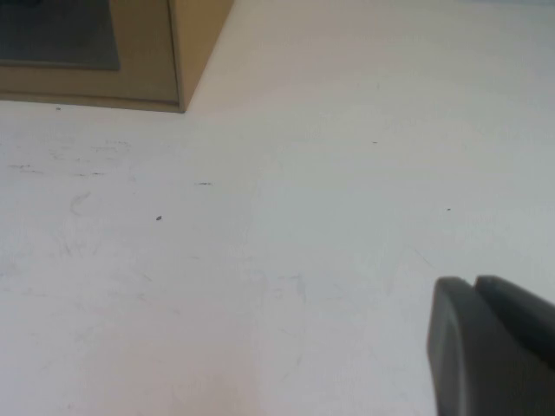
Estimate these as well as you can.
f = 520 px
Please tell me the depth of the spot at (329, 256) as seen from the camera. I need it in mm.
The camera is 317mm from the spot at (329, 256).
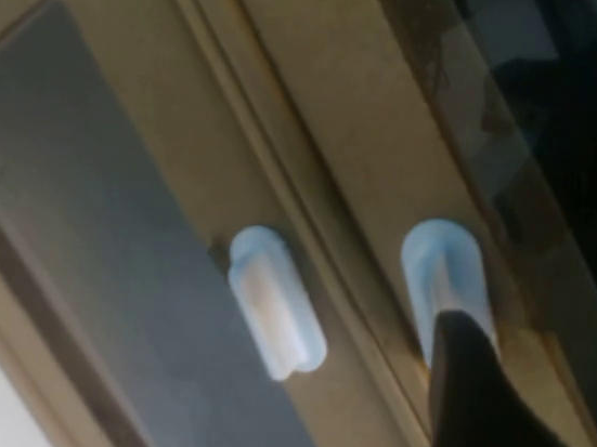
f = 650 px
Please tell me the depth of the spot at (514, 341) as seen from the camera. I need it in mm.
The camera is 127mm from the spot at (514, 341).
